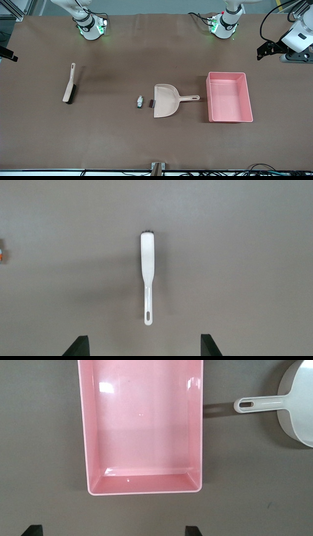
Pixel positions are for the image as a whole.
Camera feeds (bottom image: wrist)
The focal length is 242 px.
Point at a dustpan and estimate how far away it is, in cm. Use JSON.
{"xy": [301, 403], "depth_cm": 56.3}
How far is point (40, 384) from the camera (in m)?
0.567
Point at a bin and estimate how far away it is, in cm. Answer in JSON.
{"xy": [139, 416], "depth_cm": 57.6}
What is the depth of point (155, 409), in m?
0.572
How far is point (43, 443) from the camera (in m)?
0.593
